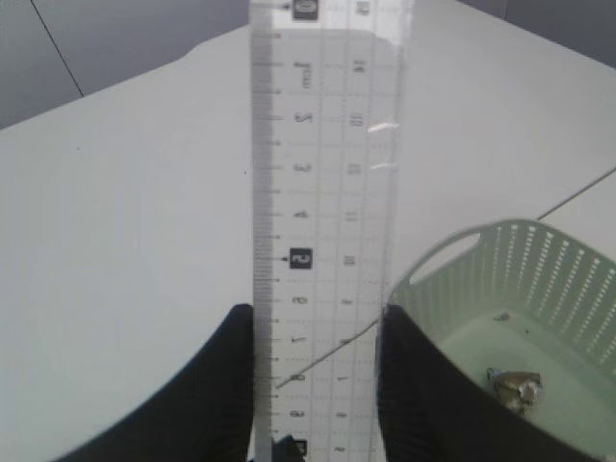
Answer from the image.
Estimate the camera's range to the basket seen at x=520, y=279.
Around 381 millimetres
So how far away from us is the scrap seen at x=514, y=387 in this picture?
Around 333 millimetres
Calculate the distance from the scrap seen at x=514, y=387 to the basket seen at x=520, y=279.
Around 88 millimetres
